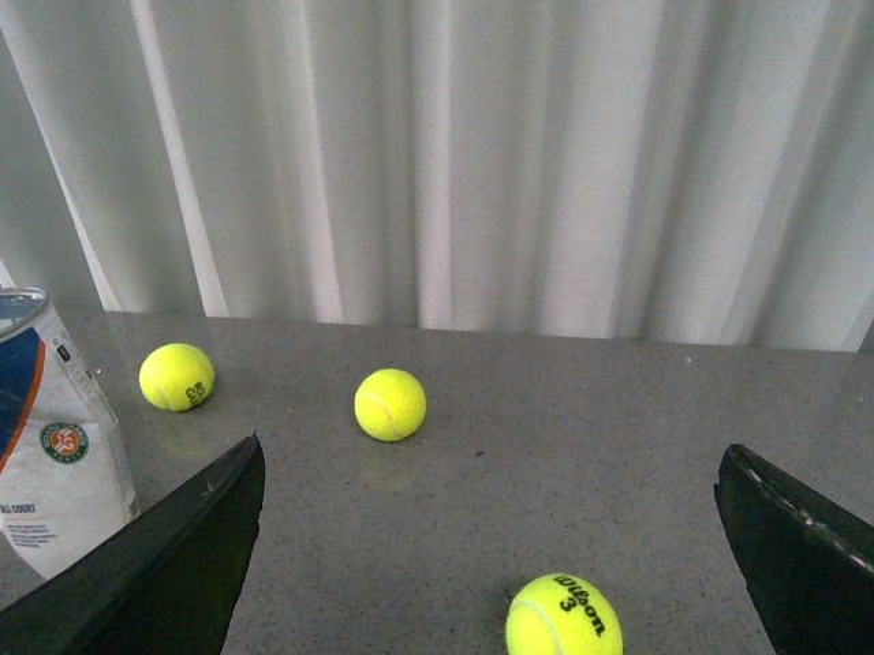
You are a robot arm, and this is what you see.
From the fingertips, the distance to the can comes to 34.1cm.
